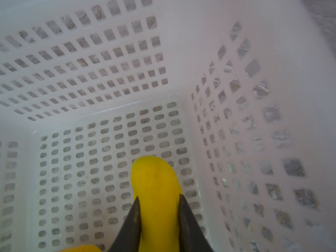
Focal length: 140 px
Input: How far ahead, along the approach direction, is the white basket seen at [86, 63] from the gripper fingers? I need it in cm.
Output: 6.2 centimeters.
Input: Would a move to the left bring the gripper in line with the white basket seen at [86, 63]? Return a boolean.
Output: True
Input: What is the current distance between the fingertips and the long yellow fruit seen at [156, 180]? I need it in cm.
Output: 2.2 centimeters.
